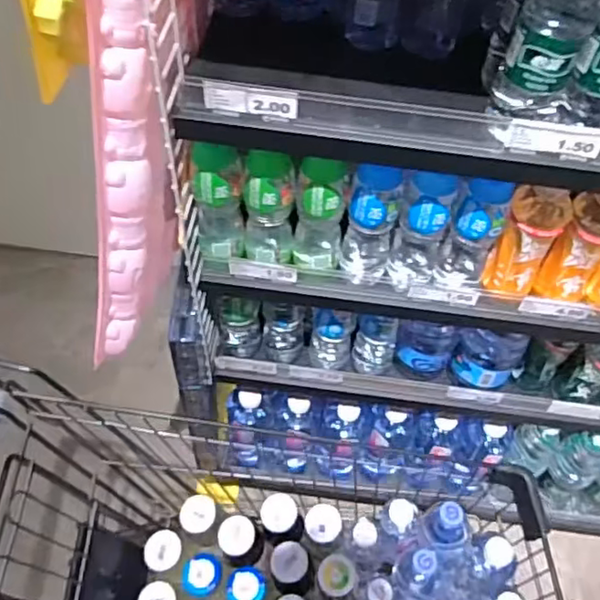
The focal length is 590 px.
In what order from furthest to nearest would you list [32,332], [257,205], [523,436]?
[32,332] → [523,436] → [257,205]

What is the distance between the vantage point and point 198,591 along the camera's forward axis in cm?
78.0

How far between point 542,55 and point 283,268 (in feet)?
1.311

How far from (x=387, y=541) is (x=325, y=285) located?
1.150ft

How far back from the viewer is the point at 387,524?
0.816 metres

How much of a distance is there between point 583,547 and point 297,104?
120.2cm

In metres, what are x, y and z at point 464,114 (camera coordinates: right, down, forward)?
(0.161, -0.182, 0.563)

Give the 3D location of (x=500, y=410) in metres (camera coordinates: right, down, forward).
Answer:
(0.339, 0.185, 1.004)

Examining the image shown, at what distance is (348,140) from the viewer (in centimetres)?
60.2

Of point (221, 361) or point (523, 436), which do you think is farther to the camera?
point (523, 436)

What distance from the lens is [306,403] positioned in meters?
1.096

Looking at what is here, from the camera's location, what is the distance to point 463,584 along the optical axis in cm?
75.5

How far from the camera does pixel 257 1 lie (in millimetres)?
677

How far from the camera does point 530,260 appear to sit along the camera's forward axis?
27.95 inches

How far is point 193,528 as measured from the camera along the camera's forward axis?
82.5 cm

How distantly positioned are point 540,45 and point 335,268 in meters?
0.369

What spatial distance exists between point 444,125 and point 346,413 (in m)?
0.652

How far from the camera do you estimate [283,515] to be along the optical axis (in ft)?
2.691

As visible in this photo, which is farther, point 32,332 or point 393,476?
point 32,332

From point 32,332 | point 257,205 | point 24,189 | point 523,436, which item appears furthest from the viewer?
point 24,189

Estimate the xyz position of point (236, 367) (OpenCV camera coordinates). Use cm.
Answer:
(-10.5, 11.0, 99.6)

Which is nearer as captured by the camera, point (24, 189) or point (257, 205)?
point (257, 205)

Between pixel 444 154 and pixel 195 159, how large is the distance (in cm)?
27.7
